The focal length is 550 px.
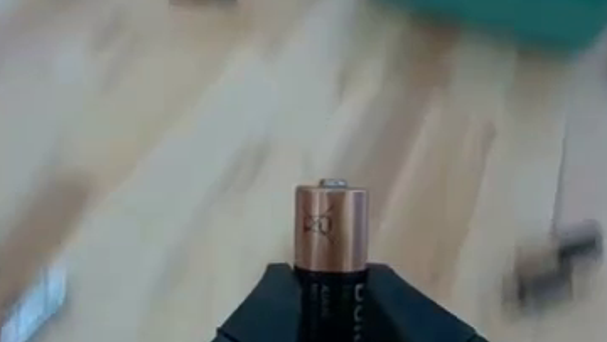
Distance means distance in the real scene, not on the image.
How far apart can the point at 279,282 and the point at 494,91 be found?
32.8 centimetres

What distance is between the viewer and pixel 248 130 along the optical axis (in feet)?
1.04

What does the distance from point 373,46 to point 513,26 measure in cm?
10.7

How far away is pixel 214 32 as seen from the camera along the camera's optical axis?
14.74 inches

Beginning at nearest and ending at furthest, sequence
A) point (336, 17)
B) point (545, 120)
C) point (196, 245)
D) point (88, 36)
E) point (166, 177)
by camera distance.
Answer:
point (196, 245)
point (166, 177)
point (88, 36)
point (545, 120)
point (336, 17)

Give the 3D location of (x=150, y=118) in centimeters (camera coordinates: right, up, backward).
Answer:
(-8.8, 3.0, -31.1)

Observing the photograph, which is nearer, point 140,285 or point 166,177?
point 140,285

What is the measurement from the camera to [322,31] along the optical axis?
0.40m

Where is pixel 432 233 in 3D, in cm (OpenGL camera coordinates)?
(6.8, -3.4, -29.3)

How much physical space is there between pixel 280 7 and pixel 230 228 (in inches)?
8.00

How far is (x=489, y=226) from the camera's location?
303mm

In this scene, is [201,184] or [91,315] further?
[201,184]

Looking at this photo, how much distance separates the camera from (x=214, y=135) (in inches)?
12.23

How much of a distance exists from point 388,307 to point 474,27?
0.38 metres

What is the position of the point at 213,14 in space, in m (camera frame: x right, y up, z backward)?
(-0.064, 0.110, -0.389)

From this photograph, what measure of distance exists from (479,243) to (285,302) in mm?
229

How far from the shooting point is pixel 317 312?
94 mm

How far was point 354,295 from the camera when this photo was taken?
0.10 metres

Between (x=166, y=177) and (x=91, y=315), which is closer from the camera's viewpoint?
(x=91, y=315)

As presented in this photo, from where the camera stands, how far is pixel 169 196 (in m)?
0.28

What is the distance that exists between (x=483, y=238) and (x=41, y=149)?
0.788 ft

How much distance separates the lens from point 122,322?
228 millimetres

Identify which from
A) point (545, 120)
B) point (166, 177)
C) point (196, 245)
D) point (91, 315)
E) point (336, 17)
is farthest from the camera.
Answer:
point (336, 17)
